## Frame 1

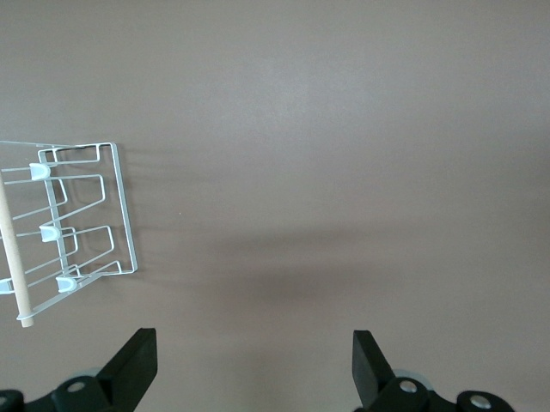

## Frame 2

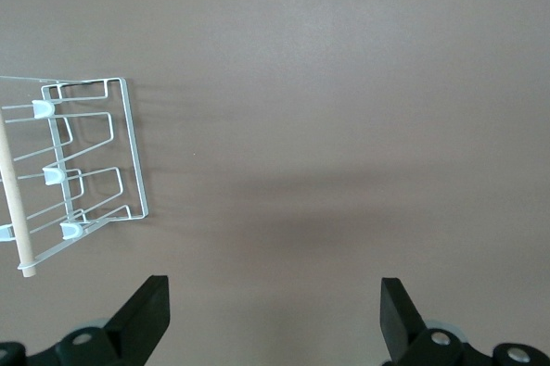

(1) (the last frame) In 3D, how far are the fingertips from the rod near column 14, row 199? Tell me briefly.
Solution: 41.0 centimetres from the fingertips.
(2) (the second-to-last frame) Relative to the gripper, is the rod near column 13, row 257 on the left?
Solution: Yes.
